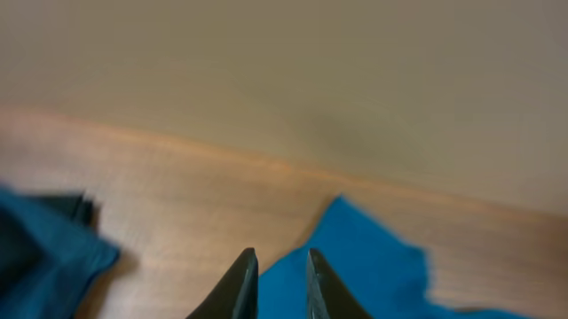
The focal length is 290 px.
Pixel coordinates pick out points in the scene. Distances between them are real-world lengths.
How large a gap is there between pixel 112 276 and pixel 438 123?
434 mm

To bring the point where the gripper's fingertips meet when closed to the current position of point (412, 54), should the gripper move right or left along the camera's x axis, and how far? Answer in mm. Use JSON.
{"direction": "right", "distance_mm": 131}

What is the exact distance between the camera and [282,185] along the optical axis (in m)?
0.441

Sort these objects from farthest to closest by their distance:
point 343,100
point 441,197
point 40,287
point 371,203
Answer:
point 441,197
point 371,203
point 343,100
point 40,287

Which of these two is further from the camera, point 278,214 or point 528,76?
point 278,214

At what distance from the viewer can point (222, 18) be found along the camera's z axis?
0.900 ft

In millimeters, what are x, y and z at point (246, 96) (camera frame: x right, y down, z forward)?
(-48, -79, 357)

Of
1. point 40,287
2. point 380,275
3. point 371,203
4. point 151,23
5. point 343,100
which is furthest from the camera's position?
point 371,203

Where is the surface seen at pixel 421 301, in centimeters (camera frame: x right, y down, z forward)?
(18.5, 19.2, 38.7)

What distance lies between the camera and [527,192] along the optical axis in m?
0.490

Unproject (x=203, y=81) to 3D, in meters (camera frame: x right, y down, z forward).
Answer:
(-0.097, -0.093, 0.343)

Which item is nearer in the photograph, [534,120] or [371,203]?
[534,120]

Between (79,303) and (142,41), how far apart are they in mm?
270

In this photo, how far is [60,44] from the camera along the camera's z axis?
0.314 m

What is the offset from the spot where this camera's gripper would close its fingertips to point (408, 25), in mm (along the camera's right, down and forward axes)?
(117, -160, 171)

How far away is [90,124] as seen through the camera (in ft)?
1.372

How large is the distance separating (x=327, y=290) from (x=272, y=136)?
0.358 m

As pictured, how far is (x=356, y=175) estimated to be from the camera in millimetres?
485

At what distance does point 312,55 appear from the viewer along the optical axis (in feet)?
0.988

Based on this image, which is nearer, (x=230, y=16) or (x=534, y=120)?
(x=230, y=16)

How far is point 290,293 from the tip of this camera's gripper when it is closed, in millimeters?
290

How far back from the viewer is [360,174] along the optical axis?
1.575 ft

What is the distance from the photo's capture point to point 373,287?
38.2cm

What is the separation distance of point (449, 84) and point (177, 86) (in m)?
0.317

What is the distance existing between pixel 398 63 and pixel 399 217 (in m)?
0.258

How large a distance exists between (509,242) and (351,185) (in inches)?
11.40

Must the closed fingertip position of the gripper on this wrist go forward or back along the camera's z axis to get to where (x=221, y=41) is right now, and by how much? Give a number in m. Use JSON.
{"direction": "forward", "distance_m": 0.200}
